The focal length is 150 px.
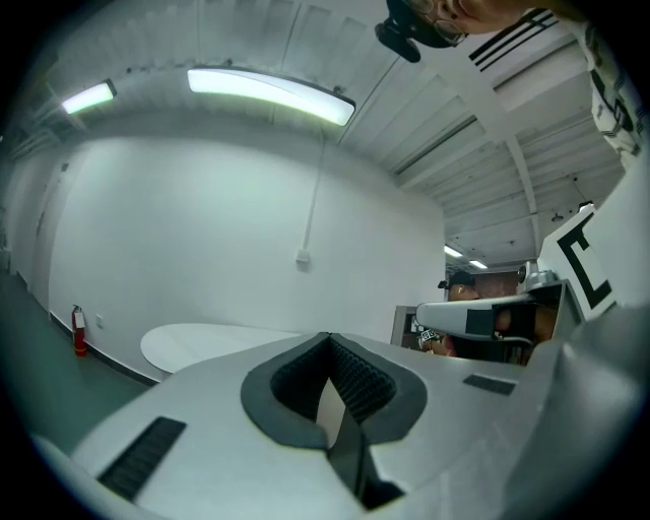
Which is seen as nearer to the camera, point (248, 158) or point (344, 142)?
point (248, 158)

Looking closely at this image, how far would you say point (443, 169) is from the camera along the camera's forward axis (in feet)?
4.623

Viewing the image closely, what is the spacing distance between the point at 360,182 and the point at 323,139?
0.588 metres

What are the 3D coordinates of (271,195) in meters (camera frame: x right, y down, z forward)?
(-0.423, -0.485, 1.094)

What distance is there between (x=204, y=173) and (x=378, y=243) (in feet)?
5.271

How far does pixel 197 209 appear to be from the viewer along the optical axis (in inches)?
34.48

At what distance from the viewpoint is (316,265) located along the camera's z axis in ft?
3.826

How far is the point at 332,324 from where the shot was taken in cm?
115.5

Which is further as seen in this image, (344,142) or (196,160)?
(344,142)

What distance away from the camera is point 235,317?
90.7cm

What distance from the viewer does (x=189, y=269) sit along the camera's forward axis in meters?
0.824

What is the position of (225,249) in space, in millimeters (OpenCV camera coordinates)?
(-686, -62, 935)

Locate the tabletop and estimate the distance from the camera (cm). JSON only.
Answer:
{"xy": [203, 343], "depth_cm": 57.4}

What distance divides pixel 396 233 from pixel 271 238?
124.0 centimetres

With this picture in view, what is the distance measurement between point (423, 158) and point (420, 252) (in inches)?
42.48

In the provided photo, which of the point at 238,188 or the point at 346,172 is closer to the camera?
the point at 238,188

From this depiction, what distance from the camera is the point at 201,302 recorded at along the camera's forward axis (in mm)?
833

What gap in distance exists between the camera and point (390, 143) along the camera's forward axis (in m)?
1.297
